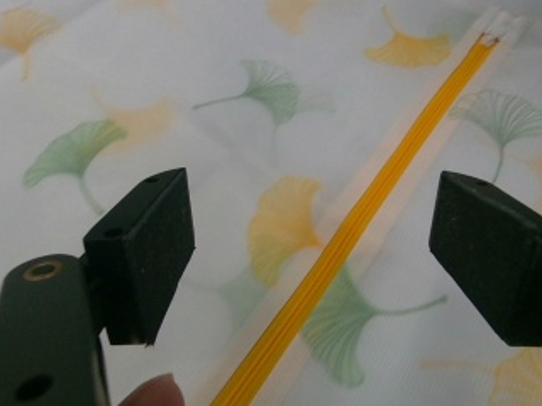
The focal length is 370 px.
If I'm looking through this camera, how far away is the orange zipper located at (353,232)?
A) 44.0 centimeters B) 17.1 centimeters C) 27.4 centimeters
B
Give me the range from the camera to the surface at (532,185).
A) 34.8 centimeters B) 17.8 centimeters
B
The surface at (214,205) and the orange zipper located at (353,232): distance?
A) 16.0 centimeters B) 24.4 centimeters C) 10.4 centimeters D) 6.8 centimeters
D
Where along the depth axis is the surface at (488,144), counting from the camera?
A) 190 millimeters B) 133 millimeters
A
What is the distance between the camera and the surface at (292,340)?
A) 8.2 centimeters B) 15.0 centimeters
B
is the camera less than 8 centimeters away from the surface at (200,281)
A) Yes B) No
B
